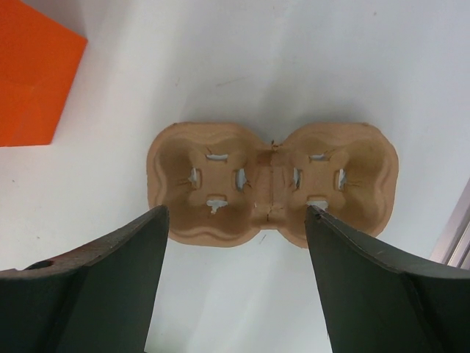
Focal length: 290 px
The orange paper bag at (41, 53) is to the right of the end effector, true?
No.
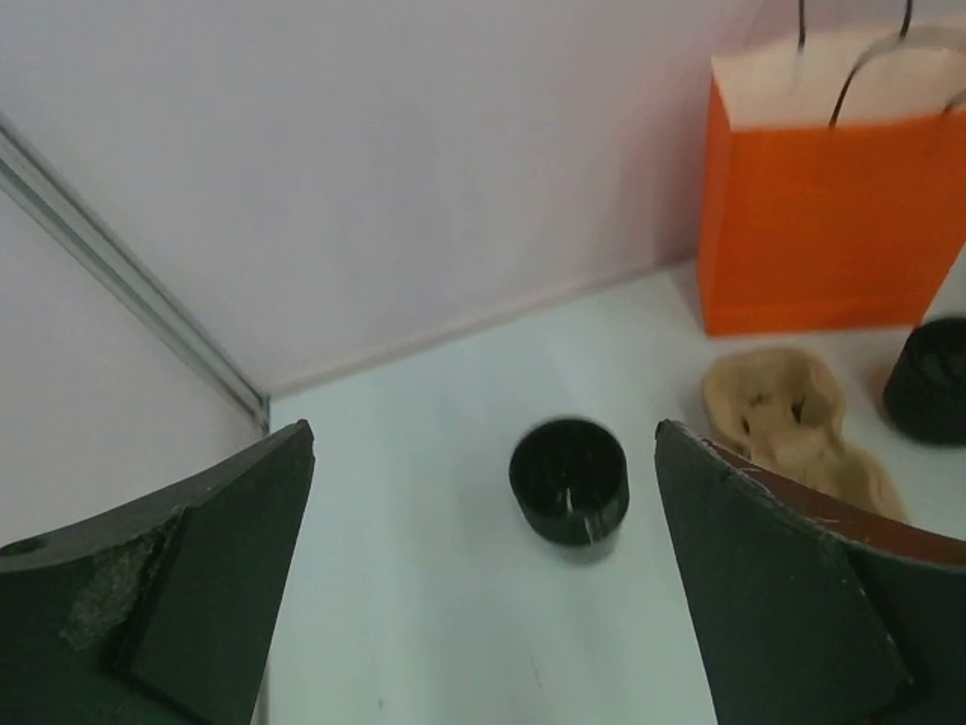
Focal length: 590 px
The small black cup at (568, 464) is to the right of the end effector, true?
Yes.
